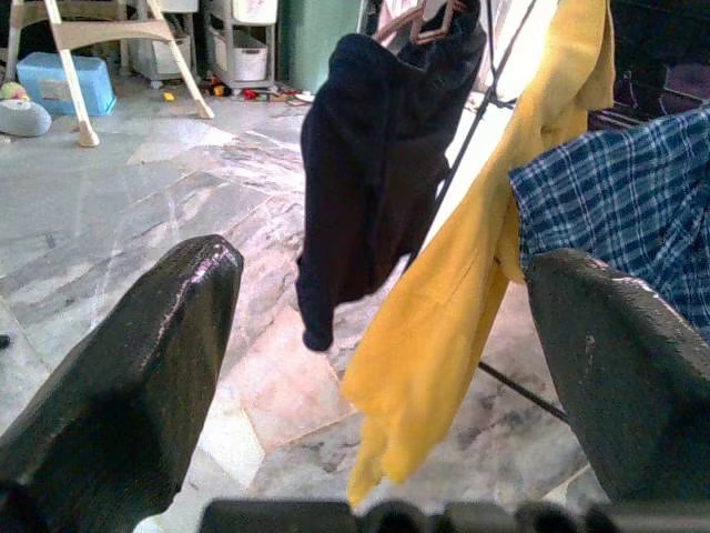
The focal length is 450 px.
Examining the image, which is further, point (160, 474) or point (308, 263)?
point (308, 263)

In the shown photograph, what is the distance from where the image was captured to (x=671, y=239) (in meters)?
0.36

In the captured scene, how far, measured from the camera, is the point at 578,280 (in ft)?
0.27

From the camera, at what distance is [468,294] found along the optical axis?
398 mm

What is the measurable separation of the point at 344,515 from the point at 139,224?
1392 mm

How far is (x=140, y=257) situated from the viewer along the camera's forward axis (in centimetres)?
119.5

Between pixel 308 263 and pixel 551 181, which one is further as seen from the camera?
pixel 308 263

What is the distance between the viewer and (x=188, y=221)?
1.35 metres

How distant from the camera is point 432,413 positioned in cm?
42.7

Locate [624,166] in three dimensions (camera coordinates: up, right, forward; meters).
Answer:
(0.076, 0.220, 0.363)

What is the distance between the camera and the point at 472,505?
0.06 meters

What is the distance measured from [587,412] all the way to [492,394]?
104.0 centimetres

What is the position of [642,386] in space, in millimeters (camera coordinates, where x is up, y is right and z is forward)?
(-18, 42, 65)

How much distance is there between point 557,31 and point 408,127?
16.0 centimetres

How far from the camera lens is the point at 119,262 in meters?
1.17

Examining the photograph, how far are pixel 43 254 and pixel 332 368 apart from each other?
79.8 centimetres

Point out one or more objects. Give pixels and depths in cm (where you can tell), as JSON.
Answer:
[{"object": "yellow garment", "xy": [466, 278], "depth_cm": 39.6}, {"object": "black garment", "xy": [382, 143], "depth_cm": 46.4}, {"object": "pink hanger", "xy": [427, 17]}, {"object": "blue plaid garment", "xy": [622, 200], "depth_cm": 36.9}]

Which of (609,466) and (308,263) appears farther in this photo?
(308,263)
